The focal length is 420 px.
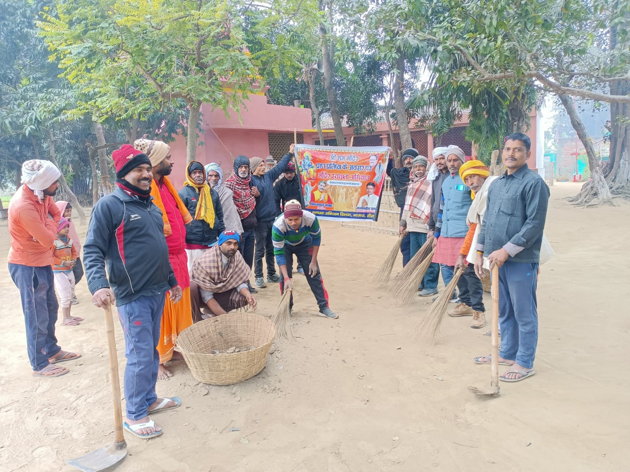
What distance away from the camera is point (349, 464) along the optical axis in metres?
2.18

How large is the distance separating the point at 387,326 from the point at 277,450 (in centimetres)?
201

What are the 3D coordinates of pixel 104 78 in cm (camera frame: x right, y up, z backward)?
(-312, 234, -626)

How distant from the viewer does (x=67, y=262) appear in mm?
4379

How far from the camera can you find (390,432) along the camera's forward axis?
2.43 m

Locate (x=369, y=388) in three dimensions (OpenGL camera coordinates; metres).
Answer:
(0.38, -1.06, -2.94)

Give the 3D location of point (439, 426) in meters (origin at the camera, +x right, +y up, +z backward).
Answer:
(0.73, -1.11, -2.46)

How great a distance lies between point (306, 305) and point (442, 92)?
7559mm

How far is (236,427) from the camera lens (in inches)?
101

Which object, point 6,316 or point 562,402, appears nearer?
point 562,402

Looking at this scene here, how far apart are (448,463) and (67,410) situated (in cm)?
243

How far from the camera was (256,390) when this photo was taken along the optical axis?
294cm

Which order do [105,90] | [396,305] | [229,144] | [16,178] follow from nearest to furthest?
[396,305] → [105,90] → [229,144] → [16,178]

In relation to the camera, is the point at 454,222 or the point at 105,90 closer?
the point at 454,222

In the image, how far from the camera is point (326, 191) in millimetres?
5914

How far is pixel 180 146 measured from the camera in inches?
527

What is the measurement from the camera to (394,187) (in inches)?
221

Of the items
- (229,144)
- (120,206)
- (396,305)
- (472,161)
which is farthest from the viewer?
(229,144)

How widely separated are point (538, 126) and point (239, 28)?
59.0 feet

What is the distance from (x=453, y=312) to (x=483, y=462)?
2.29 meters

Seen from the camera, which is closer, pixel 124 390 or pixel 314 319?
pixel 124 390

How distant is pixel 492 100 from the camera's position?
10.2 meters

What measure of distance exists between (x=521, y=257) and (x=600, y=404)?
966mm
